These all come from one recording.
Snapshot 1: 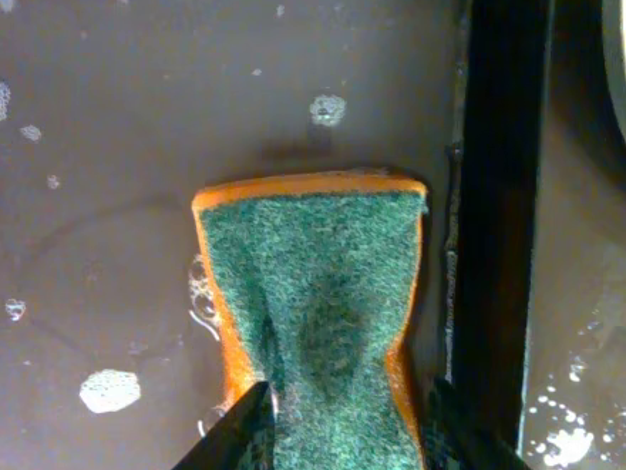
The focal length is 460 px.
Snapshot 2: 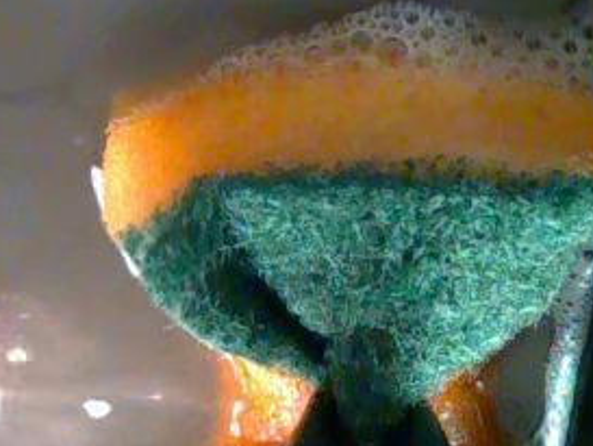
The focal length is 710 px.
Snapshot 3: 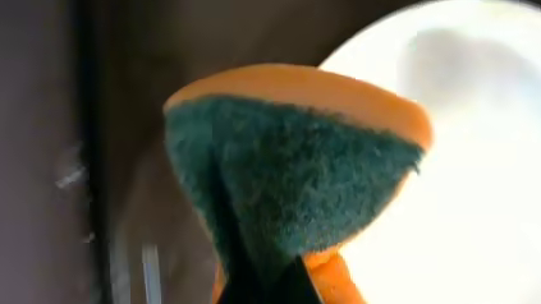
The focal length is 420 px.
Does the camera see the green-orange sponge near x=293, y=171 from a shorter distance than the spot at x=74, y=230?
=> yes
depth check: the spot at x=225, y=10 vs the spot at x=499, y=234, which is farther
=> the spot at x=499, y=234
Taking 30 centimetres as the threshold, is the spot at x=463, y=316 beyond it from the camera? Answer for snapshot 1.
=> no
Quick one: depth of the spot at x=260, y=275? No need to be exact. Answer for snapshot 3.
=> about 9 centimetres
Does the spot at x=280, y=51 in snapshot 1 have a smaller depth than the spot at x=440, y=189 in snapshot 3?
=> yes
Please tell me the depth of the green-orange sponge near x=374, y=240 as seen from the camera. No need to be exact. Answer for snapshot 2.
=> about 8 centimetres
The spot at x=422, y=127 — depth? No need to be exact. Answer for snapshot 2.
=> about 8 centimetres
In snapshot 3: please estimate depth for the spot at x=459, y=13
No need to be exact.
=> about 18 centimetres
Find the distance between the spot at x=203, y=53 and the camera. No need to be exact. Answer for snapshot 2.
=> about 9 centimetres
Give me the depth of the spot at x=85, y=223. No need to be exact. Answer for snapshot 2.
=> about 10 centimetres
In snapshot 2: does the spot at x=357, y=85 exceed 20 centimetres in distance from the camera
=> no
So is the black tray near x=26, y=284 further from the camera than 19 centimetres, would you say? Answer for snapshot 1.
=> no
